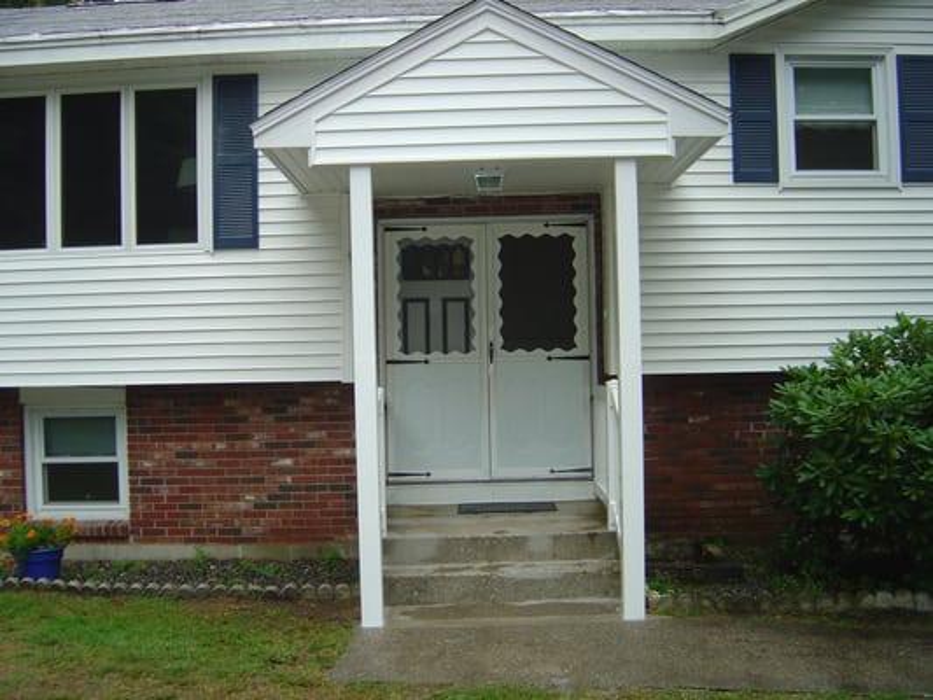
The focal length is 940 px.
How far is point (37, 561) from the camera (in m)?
7.086
